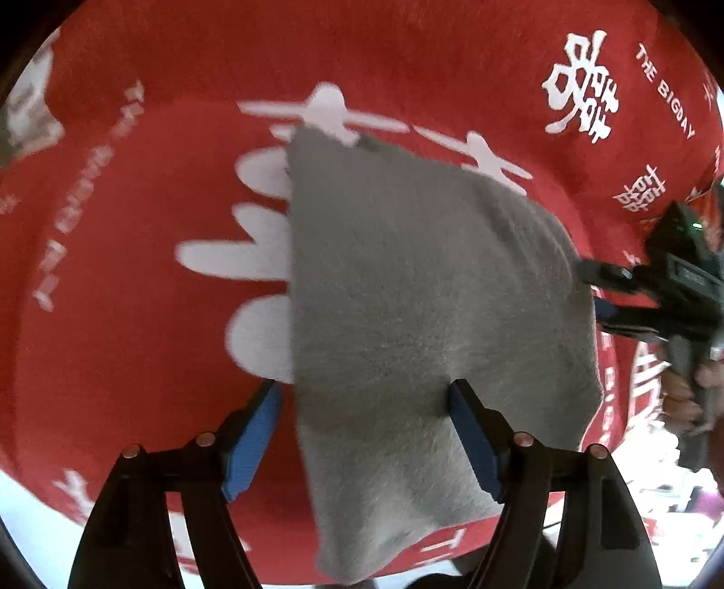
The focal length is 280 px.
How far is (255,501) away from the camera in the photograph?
112mm

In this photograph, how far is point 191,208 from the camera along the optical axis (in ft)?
0.47

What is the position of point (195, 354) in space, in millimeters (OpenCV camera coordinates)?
(-87, 24, 123)

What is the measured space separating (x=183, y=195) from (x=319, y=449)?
6.67 inches

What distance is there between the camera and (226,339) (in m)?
0.13

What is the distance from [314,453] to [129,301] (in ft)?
0.43

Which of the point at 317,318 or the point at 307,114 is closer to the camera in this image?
the point at 317,318

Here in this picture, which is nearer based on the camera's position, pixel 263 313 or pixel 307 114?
pixel 263 313

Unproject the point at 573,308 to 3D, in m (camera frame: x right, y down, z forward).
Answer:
(0.143, 0.001, 0.156)

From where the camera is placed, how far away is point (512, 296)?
15.1 centimetres

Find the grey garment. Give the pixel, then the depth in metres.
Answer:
(430, 295), 0.137 metres

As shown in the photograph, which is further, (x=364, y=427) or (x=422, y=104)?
(x=422, y=104)

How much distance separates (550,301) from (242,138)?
0.794 feet

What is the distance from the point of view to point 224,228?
0.468 ft

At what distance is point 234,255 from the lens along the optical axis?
0.459 feet

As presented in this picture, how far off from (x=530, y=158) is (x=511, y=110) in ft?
0.26

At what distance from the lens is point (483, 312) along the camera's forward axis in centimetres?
14.5

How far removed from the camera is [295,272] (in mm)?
131
